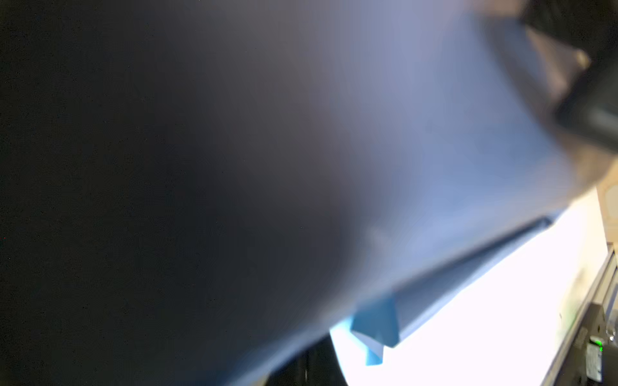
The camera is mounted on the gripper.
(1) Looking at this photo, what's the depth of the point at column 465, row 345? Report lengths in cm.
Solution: 15.9 cm
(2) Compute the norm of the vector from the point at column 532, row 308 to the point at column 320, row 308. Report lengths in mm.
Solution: 257 mm
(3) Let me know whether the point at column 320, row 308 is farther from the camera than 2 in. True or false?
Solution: true
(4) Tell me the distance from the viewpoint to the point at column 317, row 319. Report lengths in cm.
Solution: 10.2 cm
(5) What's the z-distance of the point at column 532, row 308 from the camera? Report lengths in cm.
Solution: 21.8 cm
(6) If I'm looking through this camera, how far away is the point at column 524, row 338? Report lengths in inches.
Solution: 8.0 in
